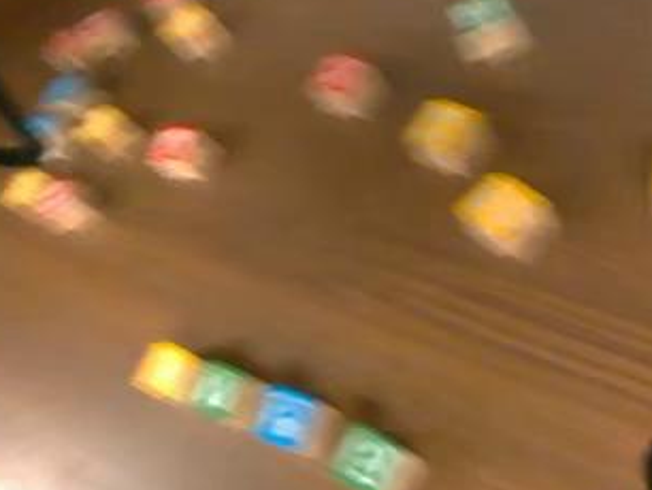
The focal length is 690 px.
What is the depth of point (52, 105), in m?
0.668
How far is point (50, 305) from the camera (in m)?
0.565
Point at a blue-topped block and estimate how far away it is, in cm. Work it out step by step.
Location: (292, 425)
Opposite edges: (259, 408), (332, 433)
Span in pixels = √((332 − 259)² + (433 − 408)²) = 77 px
True span ≈ 4.7 cm
Depth = focal length × true span ÷ span in pixels = 690 × 4.7 ÷ 77 = 42.1 cm
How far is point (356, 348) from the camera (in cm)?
41.9
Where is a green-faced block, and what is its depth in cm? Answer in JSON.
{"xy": [378, 469], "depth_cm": 37.2}
